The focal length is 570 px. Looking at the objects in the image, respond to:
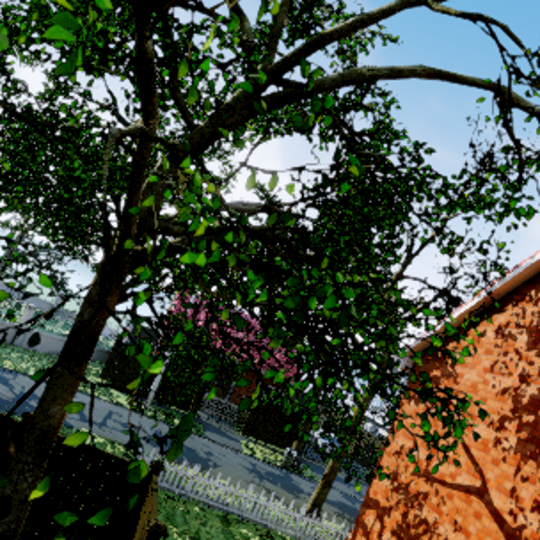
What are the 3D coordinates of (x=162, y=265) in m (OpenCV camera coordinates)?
(-2.42, -0.12, 12.75)

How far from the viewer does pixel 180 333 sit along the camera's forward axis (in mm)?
4592

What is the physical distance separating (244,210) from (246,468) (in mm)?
14393

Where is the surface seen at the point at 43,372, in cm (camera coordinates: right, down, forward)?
(-140, 62, 351)

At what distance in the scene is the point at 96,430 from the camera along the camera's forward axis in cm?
2323

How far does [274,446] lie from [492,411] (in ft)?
85.7

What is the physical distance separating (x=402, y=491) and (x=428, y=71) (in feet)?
29.8

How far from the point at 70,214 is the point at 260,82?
1419cm

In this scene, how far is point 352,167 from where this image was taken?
140 inches

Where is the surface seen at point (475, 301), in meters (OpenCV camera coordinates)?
(4.62, 0.68, 12.88)

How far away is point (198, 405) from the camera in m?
34.4

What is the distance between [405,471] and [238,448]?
63.4 ft

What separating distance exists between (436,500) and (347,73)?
338 inches

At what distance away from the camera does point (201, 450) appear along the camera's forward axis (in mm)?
27386

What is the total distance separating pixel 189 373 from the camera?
47.9 feet

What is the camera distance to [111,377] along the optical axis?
3358cm

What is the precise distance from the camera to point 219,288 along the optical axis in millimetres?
13555

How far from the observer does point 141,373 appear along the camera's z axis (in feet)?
9.96
